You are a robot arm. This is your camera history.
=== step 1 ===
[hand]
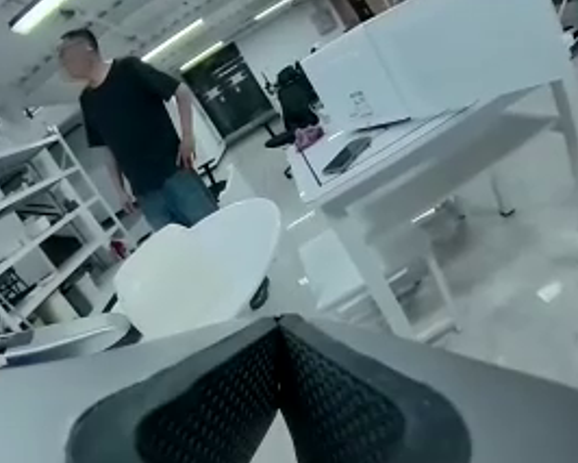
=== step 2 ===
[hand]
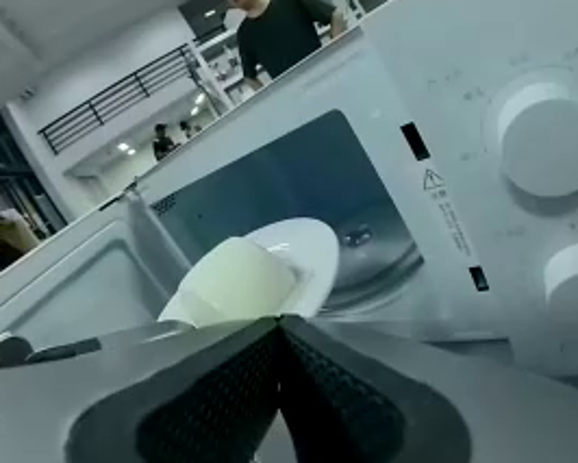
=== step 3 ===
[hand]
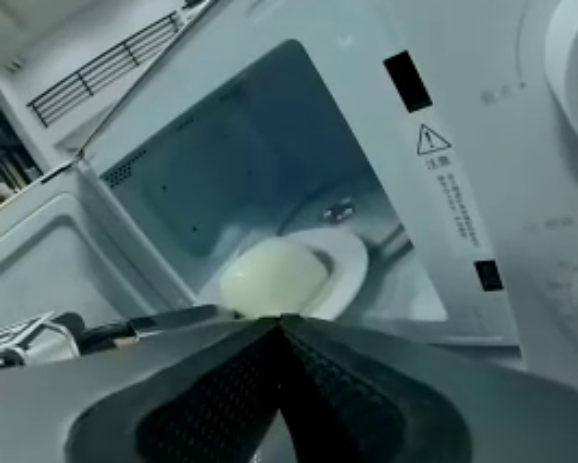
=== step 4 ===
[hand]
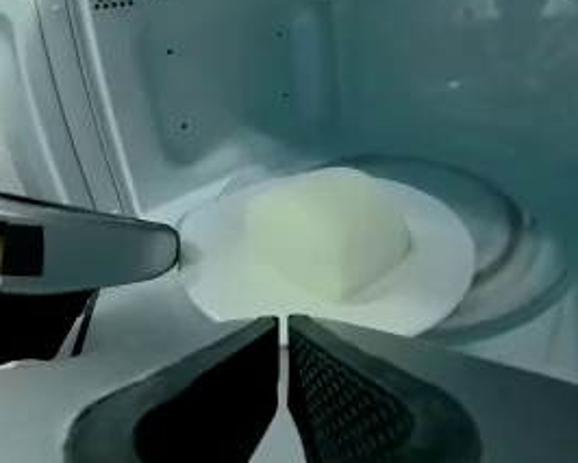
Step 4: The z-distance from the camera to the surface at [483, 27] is 0.2 m.
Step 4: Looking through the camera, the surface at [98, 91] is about 0.2 m away.
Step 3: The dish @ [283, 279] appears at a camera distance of 0.2 m.
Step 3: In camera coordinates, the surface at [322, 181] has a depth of 0.5 m.
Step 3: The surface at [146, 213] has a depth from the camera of 0.3 m.
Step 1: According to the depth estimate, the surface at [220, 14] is 4.3 m from the camera.
